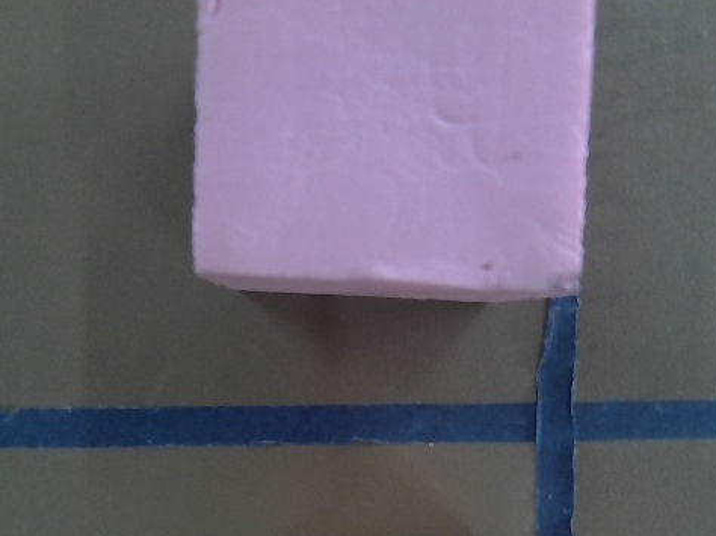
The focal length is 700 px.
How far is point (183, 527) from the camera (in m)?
0.168
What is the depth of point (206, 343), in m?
0.166
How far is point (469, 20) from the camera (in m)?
0.108
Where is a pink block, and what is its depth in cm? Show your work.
Location: (393, 141)
Endpoints: (197, 140), (587, 150)
Size in pixels = sqrt((587 - 197)^2 + (150 - 140)^2) = 390 px
True size ≈ 6.0 cm
Depth = focal length * true size / size in pixels = 700 * 6.0 / 390 = 10.8 cm
